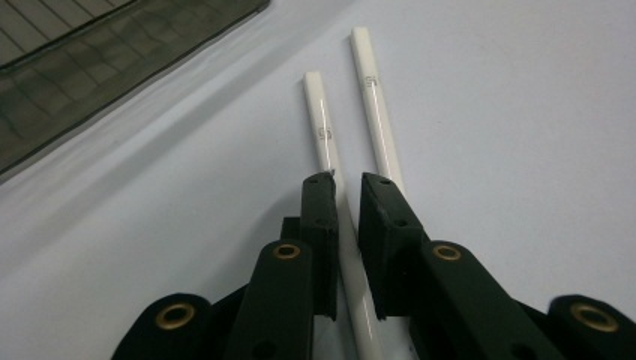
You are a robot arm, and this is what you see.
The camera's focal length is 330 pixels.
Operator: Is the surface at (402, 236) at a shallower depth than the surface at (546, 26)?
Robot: Yes
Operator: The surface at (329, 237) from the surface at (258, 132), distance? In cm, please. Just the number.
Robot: 7.1
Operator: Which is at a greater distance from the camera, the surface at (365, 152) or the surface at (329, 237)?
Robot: surface at (365, 152)
